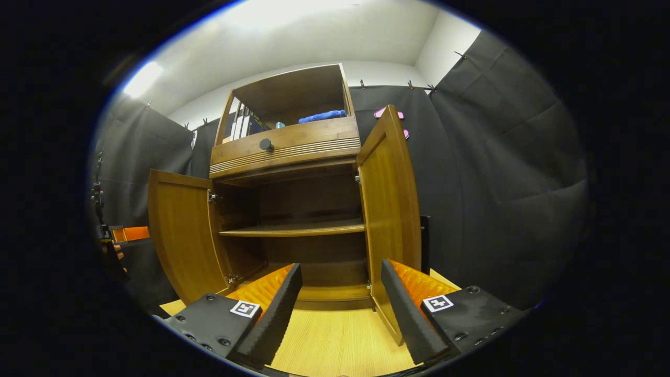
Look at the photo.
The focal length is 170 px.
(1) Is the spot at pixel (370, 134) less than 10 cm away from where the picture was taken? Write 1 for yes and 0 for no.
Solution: 0
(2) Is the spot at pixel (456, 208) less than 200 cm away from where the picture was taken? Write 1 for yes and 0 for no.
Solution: 1
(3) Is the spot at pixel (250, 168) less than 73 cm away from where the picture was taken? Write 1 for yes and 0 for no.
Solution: 1
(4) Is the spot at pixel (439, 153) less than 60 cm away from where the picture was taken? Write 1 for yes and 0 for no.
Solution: 0
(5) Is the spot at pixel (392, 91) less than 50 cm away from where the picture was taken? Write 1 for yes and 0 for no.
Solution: 0
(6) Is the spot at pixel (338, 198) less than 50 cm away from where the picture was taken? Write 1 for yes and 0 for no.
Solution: 0
